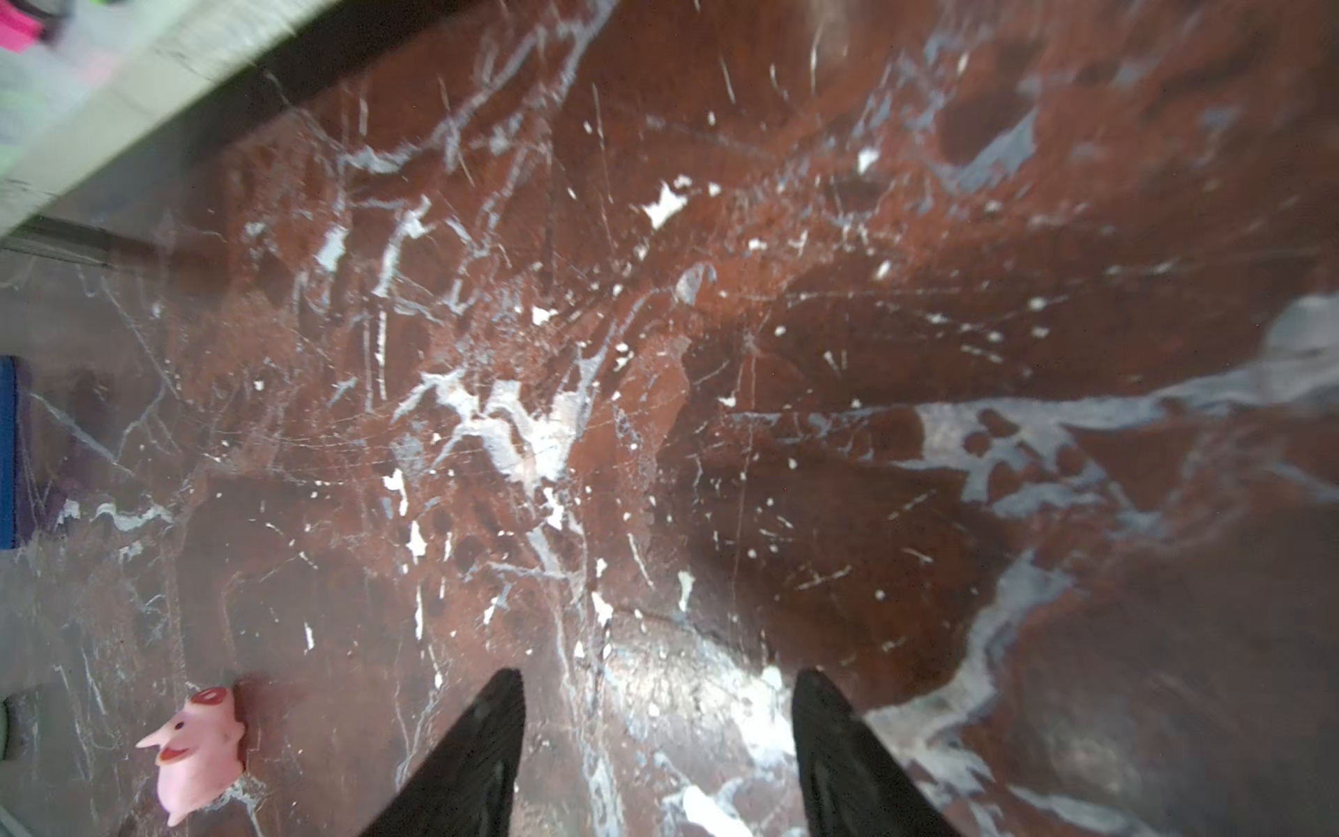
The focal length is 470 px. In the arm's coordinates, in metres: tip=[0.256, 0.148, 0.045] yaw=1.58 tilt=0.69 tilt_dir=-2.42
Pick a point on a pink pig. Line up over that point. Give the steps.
Pink pig: pixel (197, 759)
Where the gripper would land: (710, 627)
Offset right in the picture ≈ -0.237 m
Offset up in the picture ≈ -0.088 m
Picture right, in the arm's axes = (cos(yaw), sin(yaw)) = (cos(1.58), sin(1.58)) = (-0.009, 1.000)
Picture up, in the arm's axes = (-sin(yaw), cos(yaw)) = (-1.000, -0.009)
Move = offset right * picture right + offset up * picture up = -0.237 * (-0.009, 1.000) + (-0.088) * (-1.000, -0.009) = (0.090, -0.236) m
Goal = tip + move = (0.256, 0.148) + (0.090, -0.236) = (0.346, -0.088) m
Length of the move = sqrt(0.090^2 + (-0.236)^2) = 0.253 m
Lined up to begin with (within 0.02 m)? 0.253 >= 0.02, so no
